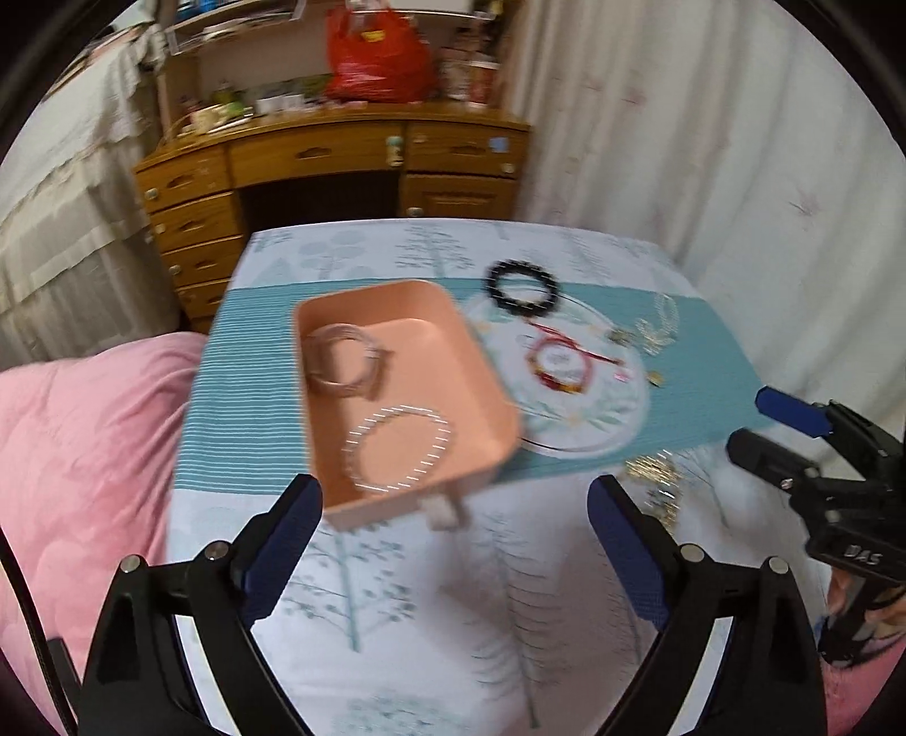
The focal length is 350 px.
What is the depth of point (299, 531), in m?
0.091
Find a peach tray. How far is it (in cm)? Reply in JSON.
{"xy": [435, 366], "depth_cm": 29.2}
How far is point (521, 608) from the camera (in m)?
0.187
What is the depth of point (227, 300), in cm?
31.8
